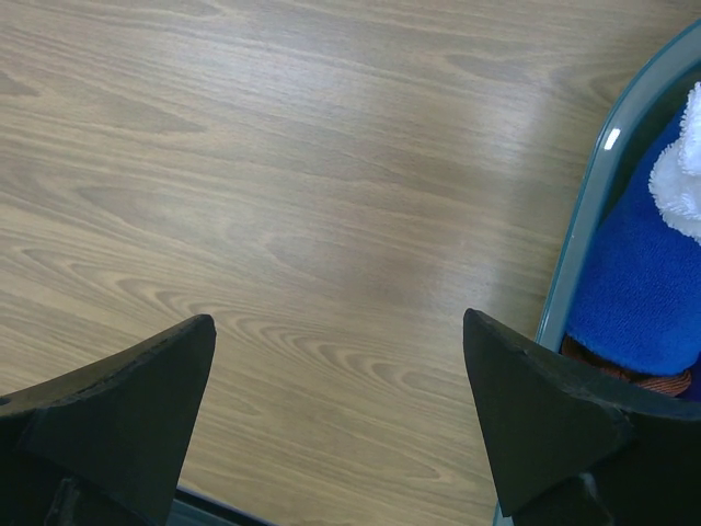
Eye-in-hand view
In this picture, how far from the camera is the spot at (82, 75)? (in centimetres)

Roughly 30.1 cm from the viewpoint.

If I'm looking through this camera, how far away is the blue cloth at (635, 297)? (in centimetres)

Around 20.1 cm.

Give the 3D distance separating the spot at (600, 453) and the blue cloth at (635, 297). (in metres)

0.166 m

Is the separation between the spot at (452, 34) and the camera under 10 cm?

Nope.

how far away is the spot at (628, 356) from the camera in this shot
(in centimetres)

20.9 cm from the camera.

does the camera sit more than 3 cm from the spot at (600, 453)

Yep.

